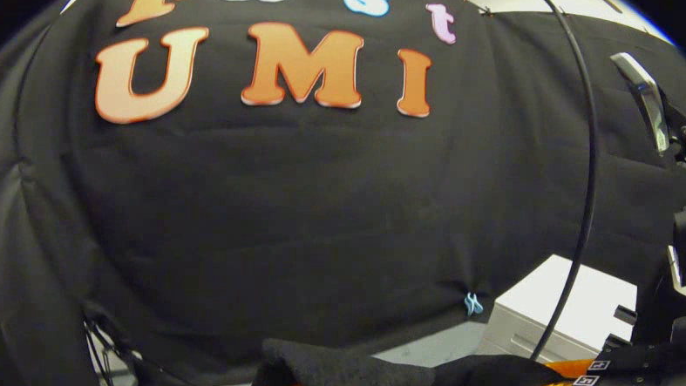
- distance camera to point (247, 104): 71.1 centimeters
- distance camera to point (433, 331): 112.2 centimeters
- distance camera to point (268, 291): 83.6 centimeters
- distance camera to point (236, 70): 63.7 centimeters
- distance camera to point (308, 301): 90.0 centimeters
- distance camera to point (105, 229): 57.3 centimeters
